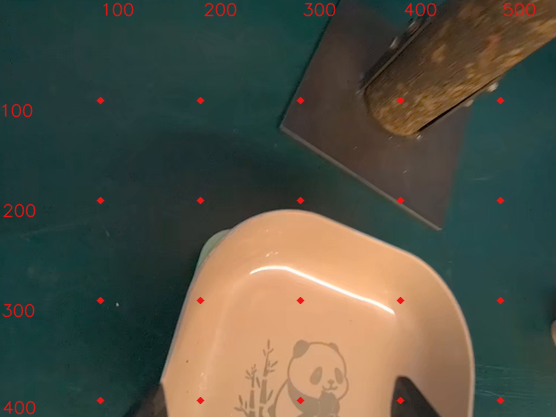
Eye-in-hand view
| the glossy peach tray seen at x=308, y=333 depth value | 18.4 cm |
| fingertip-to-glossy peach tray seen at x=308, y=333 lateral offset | 1.4 cm right |
